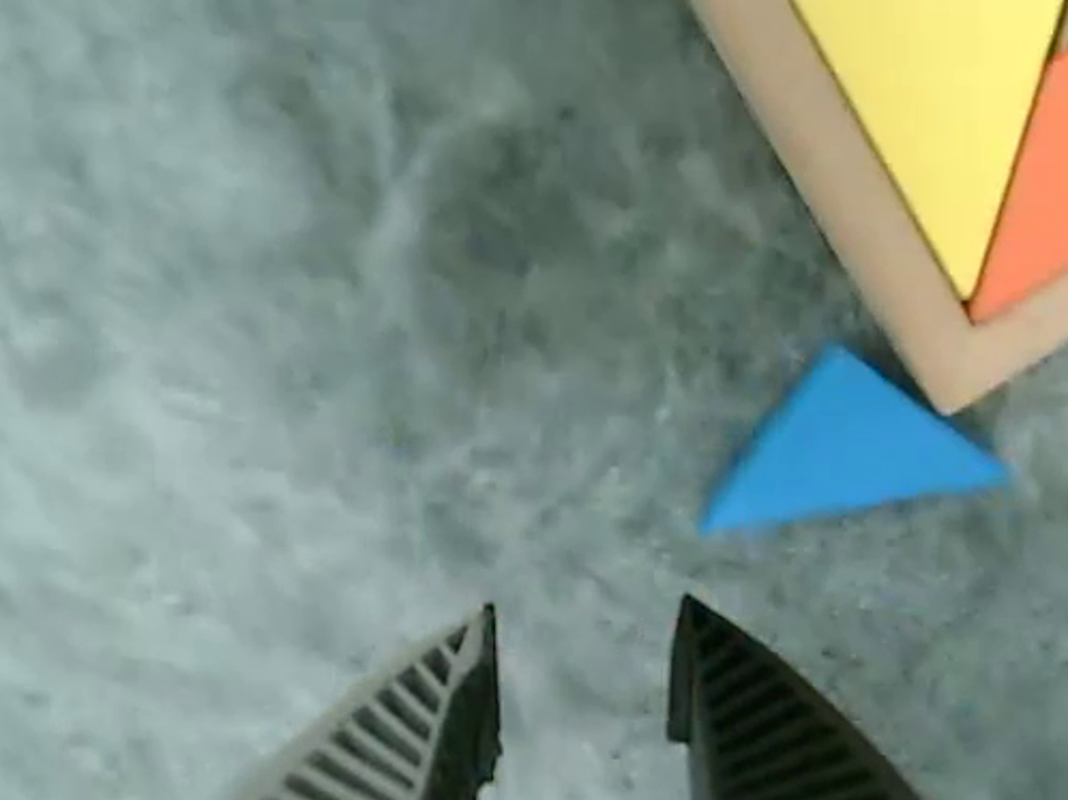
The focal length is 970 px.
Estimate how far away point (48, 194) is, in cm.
14.2
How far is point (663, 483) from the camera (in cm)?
15.4
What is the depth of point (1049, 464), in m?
0.15
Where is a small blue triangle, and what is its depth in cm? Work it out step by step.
Position in the image: (843, 449)
Edges: (826, 348), (855, 509)
Size in the image = sqrt((855 - 826)^2 + (509 - 348)^2) = 164 px
Physical size: about 2.4 cm
Distance from the camera = focal length * physical size / size in the image = 970 * 2.4 / 164 = 14.2 cm
